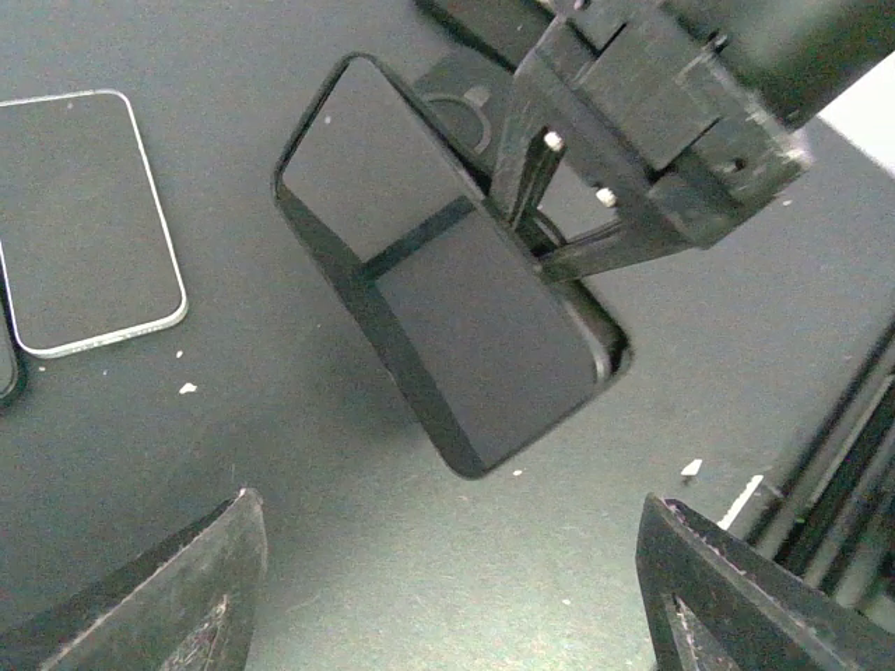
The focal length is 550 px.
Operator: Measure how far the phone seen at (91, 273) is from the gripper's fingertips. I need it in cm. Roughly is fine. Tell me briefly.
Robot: Close to 24 cm.
